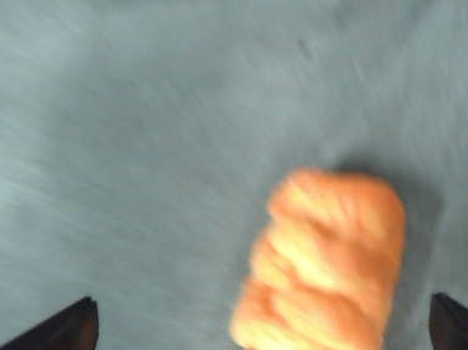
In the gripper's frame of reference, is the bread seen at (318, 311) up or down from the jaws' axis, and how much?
0.043 m down
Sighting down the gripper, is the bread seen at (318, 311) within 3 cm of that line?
Nope
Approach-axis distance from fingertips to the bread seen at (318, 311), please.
0.063 m
